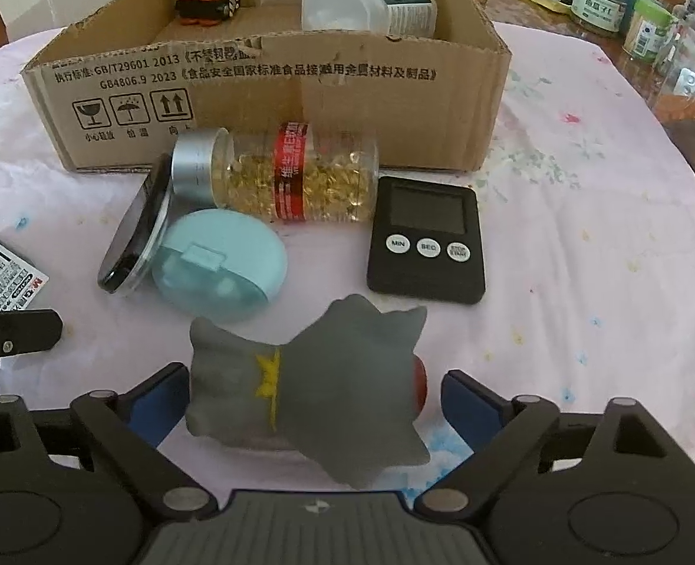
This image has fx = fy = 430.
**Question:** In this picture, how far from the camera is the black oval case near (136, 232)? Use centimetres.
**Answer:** 16.2 centimetres

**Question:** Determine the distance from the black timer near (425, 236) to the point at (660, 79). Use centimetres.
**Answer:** 43.1 centimetres

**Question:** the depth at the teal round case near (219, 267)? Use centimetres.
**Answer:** 16.5 centimetres

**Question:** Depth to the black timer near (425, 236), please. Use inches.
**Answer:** 7.7 inches

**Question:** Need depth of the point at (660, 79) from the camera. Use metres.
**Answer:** 0.372 metres

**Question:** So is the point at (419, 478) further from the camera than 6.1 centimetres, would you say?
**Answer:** Yep

